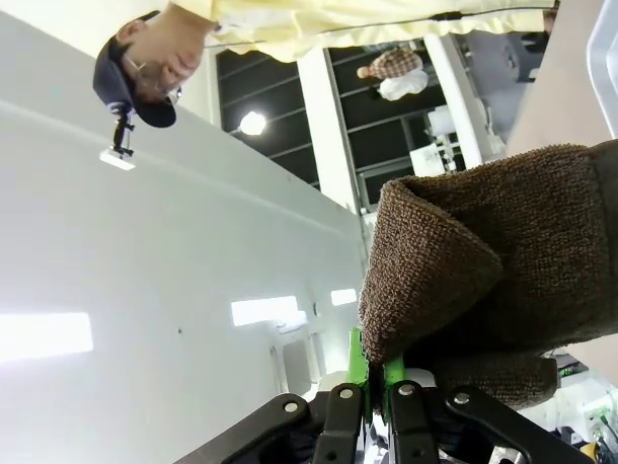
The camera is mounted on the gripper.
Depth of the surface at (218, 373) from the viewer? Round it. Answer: 2.2 m
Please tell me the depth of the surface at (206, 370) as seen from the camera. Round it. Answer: 2.1 m
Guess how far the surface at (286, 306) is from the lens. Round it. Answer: 3.3 m
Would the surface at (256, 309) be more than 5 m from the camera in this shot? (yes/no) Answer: No
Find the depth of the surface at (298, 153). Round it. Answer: 6.8 m
